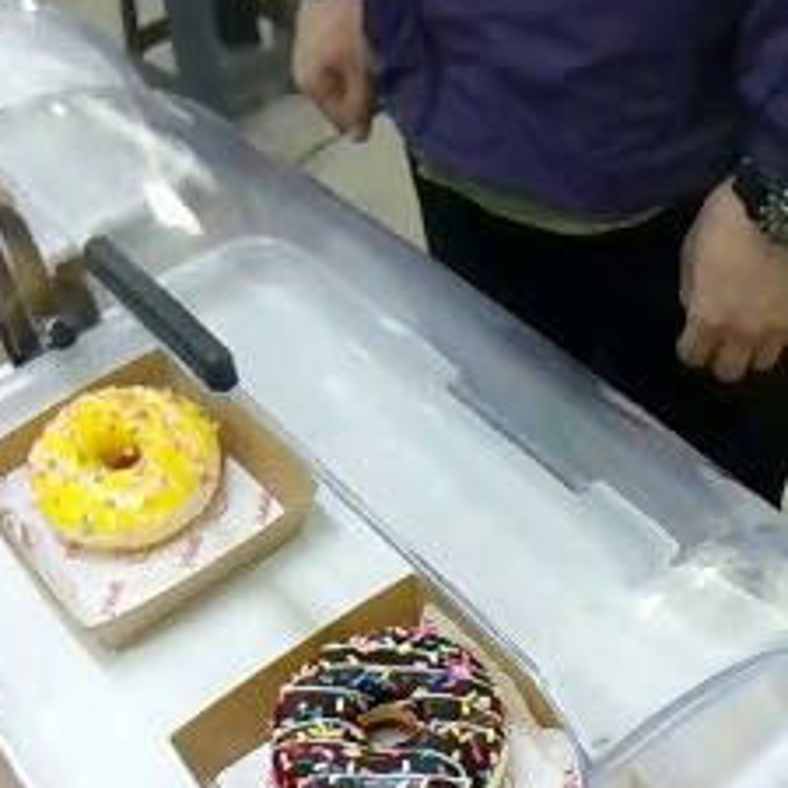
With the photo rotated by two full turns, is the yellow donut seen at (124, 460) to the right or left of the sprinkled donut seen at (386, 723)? Left.
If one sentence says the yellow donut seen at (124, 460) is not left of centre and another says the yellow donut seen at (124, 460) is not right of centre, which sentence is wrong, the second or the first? The first.
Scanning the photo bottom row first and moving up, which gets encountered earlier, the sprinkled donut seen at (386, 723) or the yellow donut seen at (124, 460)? The sprinkled donut.
